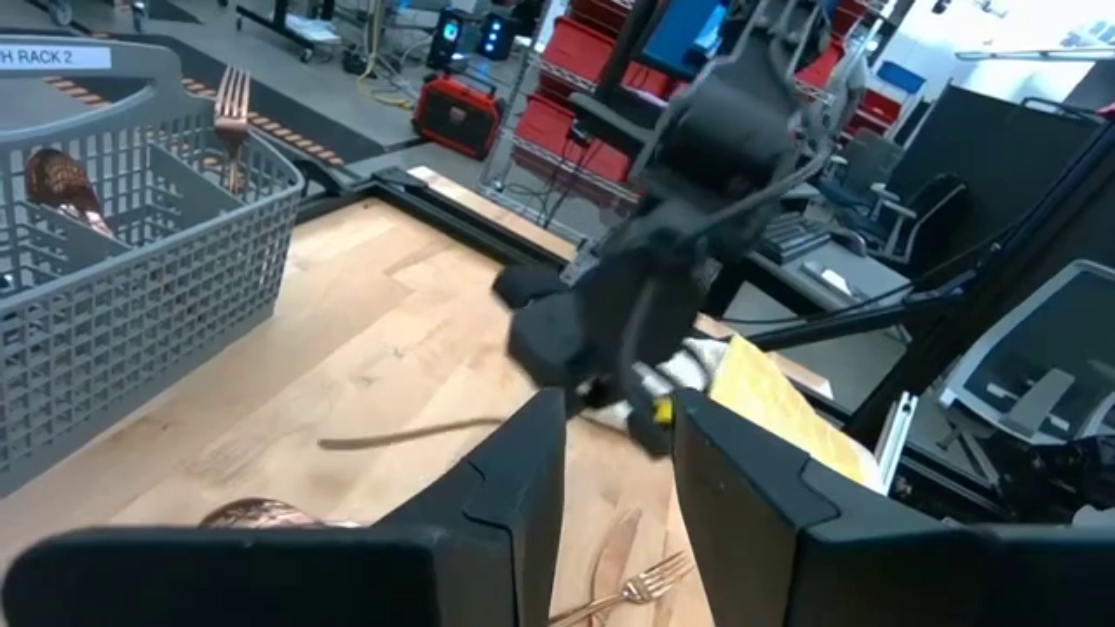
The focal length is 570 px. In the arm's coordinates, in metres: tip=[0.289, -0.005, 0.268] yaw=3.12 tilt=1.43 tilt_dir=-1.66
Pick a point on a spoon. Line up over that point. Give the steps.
Spoon: pixel (56, 180)
Spot straight below the gripper: below the image
Error right in the image ≈ -0.280 m
Error up in the image ≈ 0.249 m
Image right, in the arm's axes = (cos(yaw), sin(yaw)) = (cos(3.12), sin(3.12)) = (-1.000, 0.022)
Image up, in the arm's axes = (-sin(yaw), cos(yaw)) = (-0.022, -1.000)
Move = error right × image right + error up × image up = -0.280 × (-1.000, 0.022) + 0.249 × (-0.022, -1.000) = (0.275, -0.255) m
Target = tip + move = (0.289, -0.005) + (0.275, -0.255) = (0.564, -0.260) m
Length of the move = √(0.275² + (-0.255)²) = 0.375 m
Lined up before the move (within 0.02 m)? 0.375 ≥ 0.02, so no
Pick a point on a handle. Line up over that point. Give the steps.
Handle: pixel (418, 432)
Spot straight below the gripper: below the image
Error right in the image ≈ -0.021 m
Error up in the image ≈ 0.281 m
Image right, in the arm's axes = (cos(yaw), sin(yaw)) = (cos(3.12), sin(3.12)) = (-1.000, 0.022)
Image up, in the arm's axes = (-sin(yaw), cos(yaw)) = (-0.022, -1.000)
Move = error right × image right + error up × image up = -0.021 × (-1.000, 0.022) + 0.281 × (-0.022, -1.000) = (0.015, -0.281) m
Target = tip + move = (0.289, -0.005) + (0.015, -0.281) = (0.304, -0.286) m
Length of the move = √(0.015² + (-0.281)²) = 0.281 m
Lined up before the move (within 0.02 m)? 0.281 ≥ 0.02, so no
